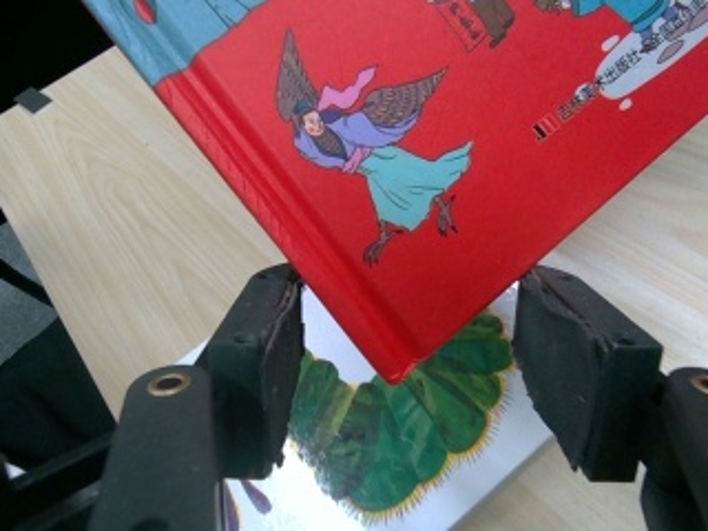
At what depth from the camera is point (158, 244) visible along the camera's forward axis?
0.959 feet

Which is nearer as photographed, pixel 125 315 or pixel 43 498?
pixel 43 498

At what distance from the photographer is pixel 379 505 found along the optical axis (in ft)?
0.55

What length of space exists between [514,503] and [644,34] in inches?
5.97

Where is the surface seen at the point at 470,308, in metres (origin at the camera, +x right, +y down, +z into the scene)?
(0.022, 0.008, 0.090)

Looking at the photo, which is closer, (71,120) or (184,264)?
(184,264)

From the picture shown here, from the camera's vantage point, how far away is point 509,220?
8.9cm

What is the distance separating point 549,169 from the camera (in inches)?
3.47

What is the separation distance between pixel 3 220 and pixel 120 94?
97.3cm

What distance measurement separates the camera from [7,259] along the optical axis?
1.29 meters

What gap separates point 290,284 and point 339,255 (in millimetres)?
11

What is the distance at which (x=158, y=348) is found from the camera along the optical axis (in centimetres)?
24.7

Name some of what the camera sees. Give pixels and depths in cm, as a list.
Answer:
- red book (474, 167): 8.7 cm
- green caterpillar (397, 432): 17.9 cm
- pale wooden table (107, 209): 32.5 cm

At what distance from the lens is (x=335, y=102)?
0.277 ft

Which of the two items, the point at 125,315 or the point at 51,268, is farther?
the point at 51,268

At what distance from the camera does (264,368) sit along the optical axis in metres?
0.07

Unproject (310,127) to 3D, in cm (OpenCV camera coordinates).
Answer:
(-0.7, -2.4, 8.4)
